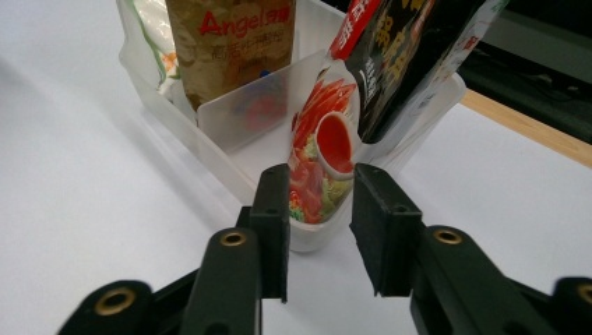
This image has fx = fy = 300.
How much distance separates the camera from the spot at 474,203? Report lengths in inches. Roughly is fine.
10 in
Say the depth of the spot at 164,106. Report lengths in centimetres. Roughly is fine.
22 cm
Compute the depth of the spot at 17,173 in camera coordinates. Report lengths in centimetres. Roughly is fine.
22 cm
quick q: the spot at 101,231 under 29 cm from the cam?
Yes
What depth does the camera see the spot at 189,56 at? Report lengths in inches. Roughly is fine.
7 in
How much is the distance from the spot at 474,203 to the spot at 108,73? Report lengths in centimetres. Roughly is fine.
36 cm
